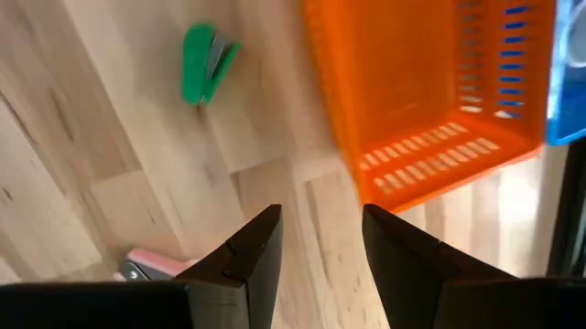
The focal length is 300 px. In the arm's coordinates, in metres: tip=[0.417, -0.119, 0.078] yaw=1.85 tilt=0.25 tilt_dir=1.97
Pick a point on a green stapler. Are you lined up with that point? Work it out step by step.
Green stapler: at (205, 62)
Going straight down, the gripper lands at: (283, 153)
Error right in the image ≈ -0.040 m
Error up in the image ≈ 0.053 m
Image right, in the arm's axes = (cos(yaw), sin(yaw)) = (cos(1.85), sin(1.85)) = (-0.276, 0.961)
Image up, in the arm's axes = (-sin(yaw), cos(yaw)) = (-0.961, -0.276)
Move = error right × image right + error up × image up = -0.040 × (-0.276, 0.961) + 0.053 × (-0.961, -0.276) = (-0.040, -0.053) m
Goal = tip + move = (0.417, -0.119) + (-0.040, -0.053) = (0.377, -0.172) m
Distance to move = √((-0.040)² + (-0.053)²) = 0.066 m
Lined up (within 0.02 m)? 0.066 ≥ 0.02, so no
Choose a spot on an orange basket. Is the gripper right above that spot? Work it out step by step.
Orange basket: at (430, 100)
Going straight down, the gripper lands at: (283, 153)
Error right in the image ≈ 0.100 m
Error up in the image ≈ 0.031 m
Image right, in the arm's axes = (cos(yaw), sin(yaw)) = (cos(1.85), sin(1.85)) = (-0.276, 0.961)
Image up, in the arm's axes = (-sin(yaw), cos(yaw)) = (-0.961, -0.276)
Move = error right × image right + error up × image up = 0.100 × (-0.276, 0.961) + 0.031 × (-0.961, -0.276) = (-0.057, 0.088) m
Goal = tip + move = (0.417, -0.119) + (-0.057, 0.088) = (0.360, -0.031) m
Distance to move = √((-0.057)² + 0.088²) = 0.105 m
Lined up (within 0.02 m)? 0.105 ≥ 0.02, so no
